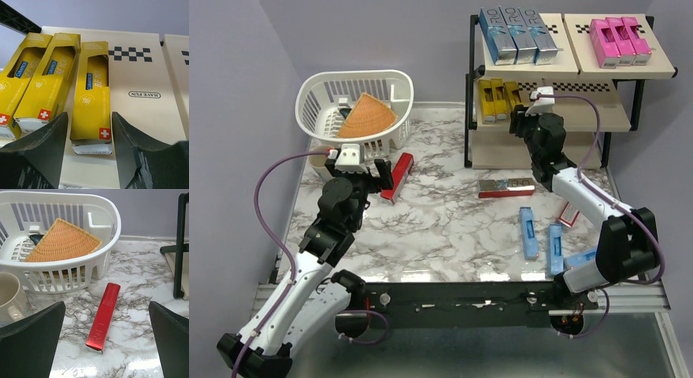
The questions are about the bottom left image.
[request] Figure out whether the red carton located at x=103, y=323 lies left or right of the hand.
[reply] left
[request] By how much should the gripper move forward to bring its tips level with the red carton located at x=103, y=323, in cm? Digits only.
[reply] 9.2
